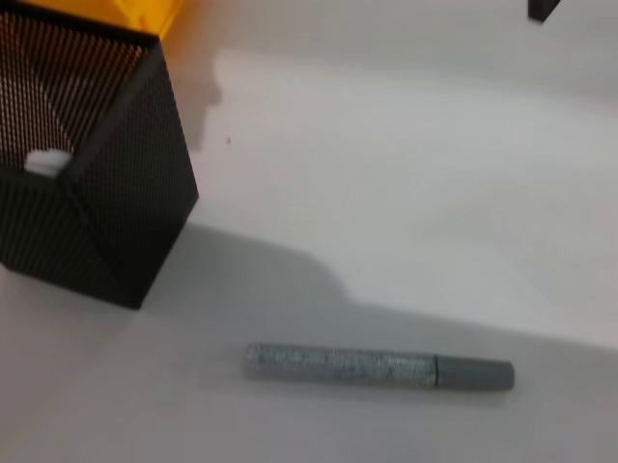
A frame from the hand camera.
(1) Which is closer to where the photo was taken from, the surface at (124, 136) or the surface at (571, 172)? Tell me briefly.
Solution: The surface at (124, 136).
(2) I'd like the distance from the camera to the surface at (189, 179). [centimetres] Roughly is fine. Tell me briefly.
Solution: About 29 centimeters.
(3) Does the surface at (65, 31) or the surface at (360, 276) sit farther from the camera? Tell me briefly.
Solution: It would be the surface at (360, 276).
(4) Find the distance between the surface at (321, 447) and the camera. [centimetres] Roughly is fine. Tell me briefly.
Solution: I'd say 25 centimeters.
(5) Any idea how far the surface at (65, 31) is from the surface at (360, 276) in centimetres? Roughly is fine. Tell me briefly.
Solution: Around 17 centimeters.
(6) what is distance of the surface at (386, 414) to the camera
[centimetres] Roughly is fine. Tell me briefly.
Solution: Around 25 centimeters.
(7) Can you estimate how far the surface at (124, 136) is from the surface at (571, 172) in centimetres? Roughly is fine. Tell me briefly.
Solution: It comes to 24 centimeters.
